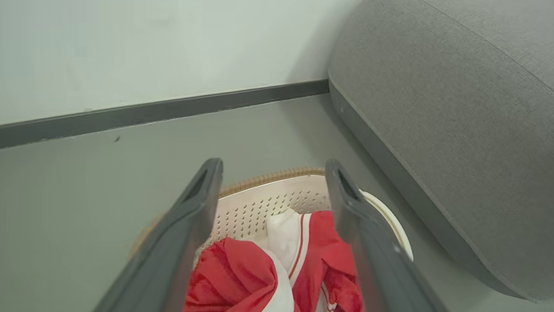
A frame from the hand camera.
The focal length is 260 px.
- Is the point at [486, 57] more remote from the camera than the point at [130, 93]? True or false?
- False
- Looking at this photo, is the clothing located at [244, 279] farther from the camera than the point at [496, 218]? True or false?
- False
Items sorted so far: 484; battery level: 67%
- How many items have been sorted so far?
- So far, 484 items have been sorted.
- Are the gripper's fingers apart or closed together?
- Apart, so it's open
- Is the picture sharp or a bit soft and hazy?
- A bit soft and hazy
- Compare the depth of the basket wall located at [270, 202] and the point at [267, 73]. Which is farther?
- The point at [267, 73]
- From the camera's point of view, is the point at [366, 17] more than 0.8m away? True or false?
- False
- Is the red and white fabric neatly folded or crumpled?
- Crumpled
